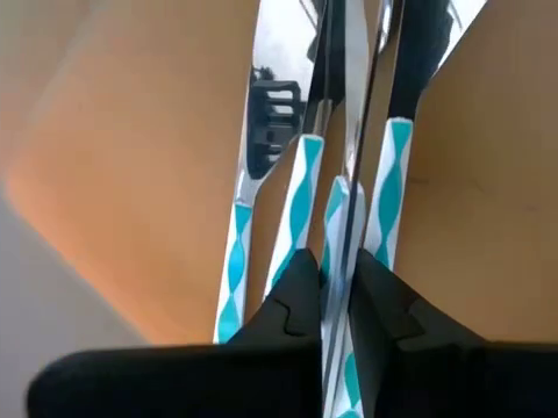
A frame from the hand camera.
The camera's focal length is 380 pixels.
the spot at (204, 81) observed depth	12 centimeters
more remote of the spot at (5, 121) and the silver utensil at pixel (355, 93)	The spot at (5, 121)
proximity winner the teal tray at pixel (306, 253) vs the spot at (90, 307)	No teal tray visible
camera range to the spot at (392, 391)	6 centimeters
